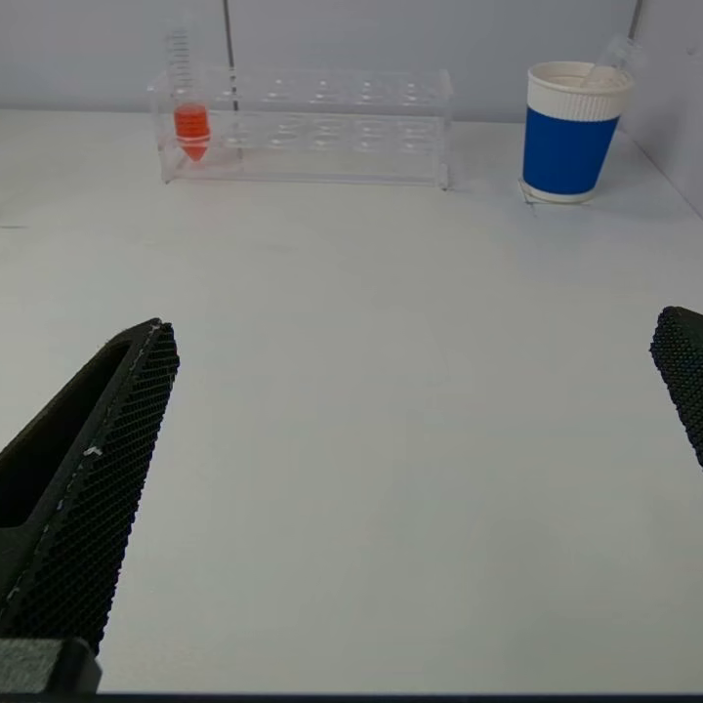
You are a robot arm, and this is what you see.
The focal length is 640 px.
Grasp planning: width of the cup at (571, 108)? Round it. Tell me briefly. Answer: That'd be about 6 centimetres.
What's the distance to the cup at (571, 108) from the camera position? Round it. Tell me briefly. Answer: It's 45 centimetres away.
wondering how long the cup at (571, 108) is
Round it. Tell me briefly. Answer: 11 centimetres or so.
